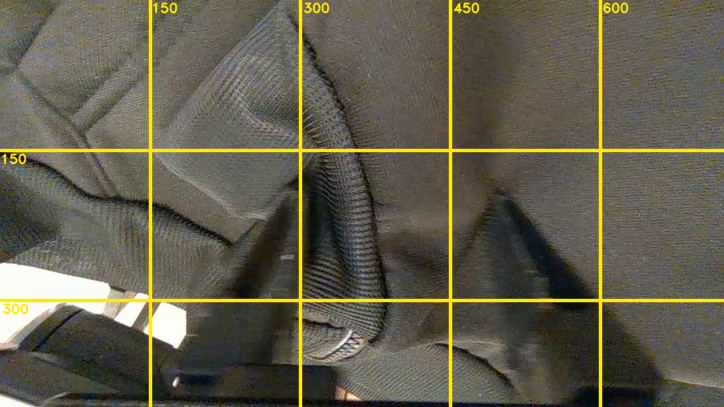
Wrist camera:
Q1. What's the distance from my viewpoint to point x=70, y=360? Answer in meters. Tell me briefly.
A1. 0.317 m or so.

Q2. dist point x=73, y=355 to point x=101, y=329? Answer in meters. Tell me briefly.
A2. Estimated: 0.041 m.

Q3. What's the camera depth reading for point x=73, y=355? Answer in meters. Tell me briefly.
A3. The depth is 0.328 m.

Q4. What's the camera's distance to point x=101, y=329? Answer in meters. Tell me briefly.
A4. 0.368 m.

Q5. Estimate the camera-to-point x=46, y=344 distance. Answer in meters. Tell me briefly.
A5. I'd estimate 0.328 m.

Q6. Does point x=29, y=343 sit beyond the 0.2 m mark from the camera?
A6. Yes

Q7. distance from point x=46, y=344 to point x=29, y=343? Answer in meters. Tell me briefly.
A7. Estimated: 0.011 m.

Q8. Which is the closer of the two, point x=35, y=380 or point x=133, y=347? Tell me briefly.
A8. The nearer one is point x=35, y=380.

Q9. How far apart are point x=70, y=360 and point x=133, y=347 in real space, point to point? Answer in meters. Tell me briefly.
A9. Around 0.058 m.

